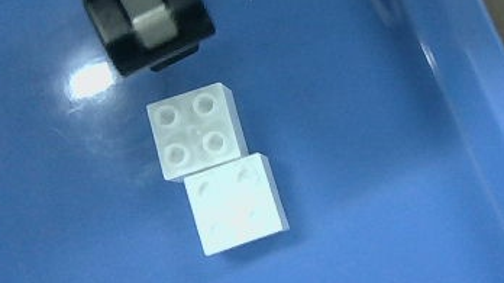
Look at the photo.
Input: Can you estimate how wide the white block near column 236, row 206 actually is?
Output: Close to 3.3 centimetres.
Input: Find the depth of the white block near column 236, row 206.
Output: The depth is 26.0 centimetres.
